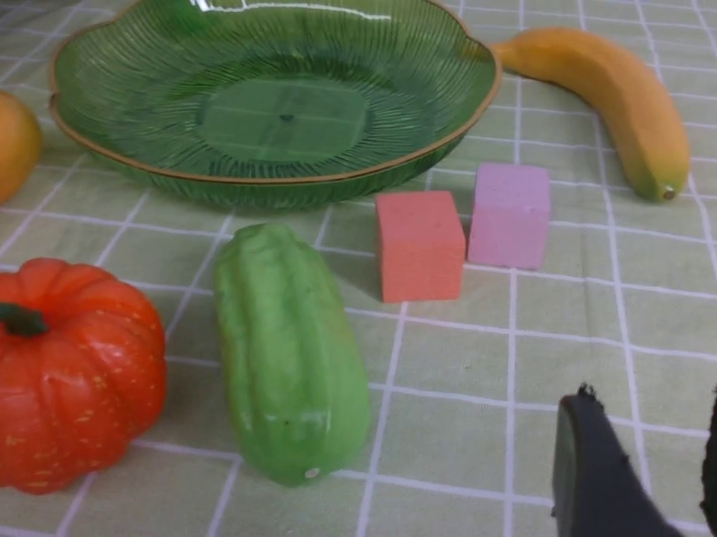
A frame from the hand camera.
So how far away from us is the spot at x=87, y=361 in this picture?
Around 21.4 cm.

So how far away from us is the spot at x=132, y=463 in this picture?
Around 24.8 cm.

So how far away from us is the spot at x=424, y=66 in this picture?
Around 44.6 cm.

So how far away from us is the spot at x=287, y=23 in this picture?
Around 47.6 cm.

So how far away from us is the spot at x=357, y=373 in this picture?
Around 23.4 cm.

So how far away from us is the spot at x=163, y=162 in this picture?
Around 37.9 cm.

